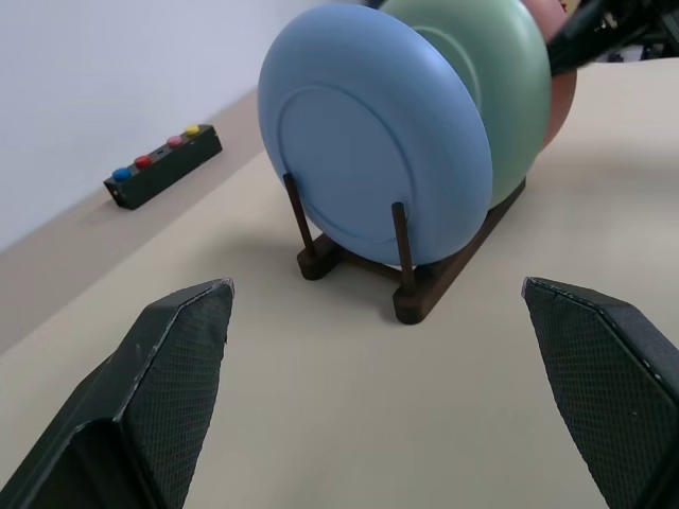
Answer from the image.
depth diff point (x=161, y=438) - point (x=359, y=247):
-257 mm
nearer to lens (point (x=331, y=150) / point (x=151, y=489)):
point (x=151, y=489)
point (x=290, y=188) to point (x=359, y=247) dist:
70 mm
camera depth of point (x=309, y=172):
303 mm
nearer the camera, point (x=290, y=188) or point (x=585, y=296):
point (x=585, y=296)
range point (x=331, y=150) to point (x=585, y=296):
214 mm
